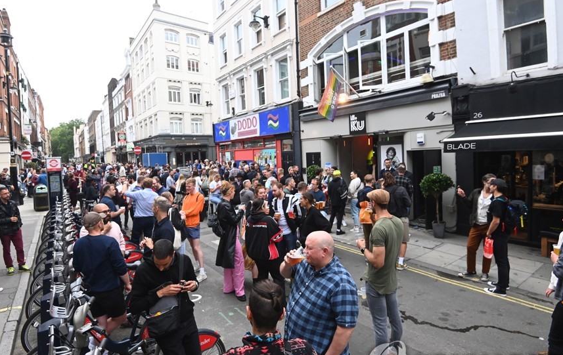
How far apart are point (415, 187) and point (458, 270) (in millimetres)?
4617

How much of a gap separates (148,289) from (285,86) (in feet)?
51.9

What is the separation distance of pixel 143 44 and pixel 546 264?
4461 cm

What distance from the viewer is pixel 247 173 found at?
554 inches

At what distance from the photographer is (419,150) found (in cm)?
1115

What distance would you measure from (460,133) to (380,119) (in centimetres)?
342

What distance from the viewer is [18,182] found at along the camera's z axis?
21.6 meters

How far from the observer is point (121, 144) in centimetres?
5502

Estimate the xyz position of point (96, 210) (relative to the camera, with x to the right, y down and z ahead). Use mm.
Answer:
(-2874, 510, 5183)

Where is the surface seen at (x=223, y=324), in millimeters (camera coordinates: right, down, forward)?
(-861, 2163, 4938)

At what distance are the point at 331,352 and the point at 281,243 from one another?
3.28 metres

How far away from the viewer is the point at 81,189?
1875cm

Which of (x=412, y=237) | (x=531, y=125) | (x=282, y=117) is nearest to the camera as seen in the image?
(x=531, y=125)

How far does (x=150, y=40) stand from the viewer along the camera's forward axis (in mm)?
38437

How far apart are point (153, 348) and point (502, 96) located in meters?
9.39

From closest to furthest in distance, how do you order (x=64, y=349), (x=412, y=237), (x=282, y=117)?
1. (x=64, y=349)
2. (x=412, y=237)
3. (x=282, y=117)

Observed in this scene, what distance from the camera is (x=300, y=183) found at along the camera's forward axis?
298 inches

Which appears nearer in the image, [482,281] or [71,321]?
[71,321]

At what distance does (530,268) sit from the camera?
715cm

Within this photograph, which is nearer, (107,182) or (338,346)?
(338,346)

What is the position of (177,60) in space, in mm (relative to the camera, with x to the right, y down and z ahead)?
(-11793, -13321, 38616)

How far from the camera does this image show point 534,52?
847cm

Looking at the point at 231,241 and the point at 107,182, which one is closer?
the point at 231,241
